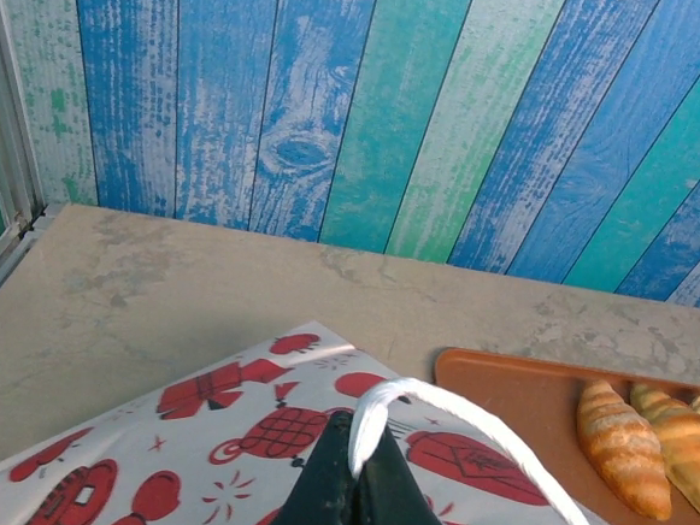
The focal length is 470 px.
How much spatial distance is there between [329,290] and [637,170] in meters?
0.43

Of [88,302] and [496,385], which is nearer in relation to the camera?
[88,302]

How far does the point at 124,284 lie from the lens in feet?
1.62

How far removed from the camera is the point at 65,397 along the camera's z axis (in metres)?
0.39

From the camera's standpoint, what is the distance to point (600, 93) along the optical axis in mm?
540

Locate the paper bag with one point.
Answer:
(195, 465)

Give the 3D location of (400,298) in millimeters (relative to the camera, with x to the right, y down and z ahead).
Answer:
(62, 44, 581)

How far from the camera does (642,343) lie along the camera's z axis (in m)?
0.62

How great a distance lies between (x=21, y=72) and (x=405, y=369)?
515 millimetres

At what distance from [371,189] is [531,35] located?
0.25 metres

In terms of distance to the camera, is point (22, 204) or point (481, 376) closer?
point (481, 376)

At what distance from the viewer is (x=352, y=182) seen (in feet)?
1.97

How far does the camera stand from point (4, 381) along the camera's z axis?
386mm

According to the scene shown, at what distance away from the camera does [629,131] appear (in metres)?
0.57

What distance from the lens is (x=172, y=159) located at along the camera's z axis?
1.864 feet

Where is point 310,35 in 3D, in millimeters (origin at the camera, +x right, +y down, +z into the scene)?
(-41, -236, 492)

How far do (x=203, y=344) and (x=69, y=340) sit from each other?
0.12 metres

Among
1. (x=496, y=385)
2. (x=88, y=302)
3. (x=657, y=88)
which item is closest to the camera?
(x=88, y=302)
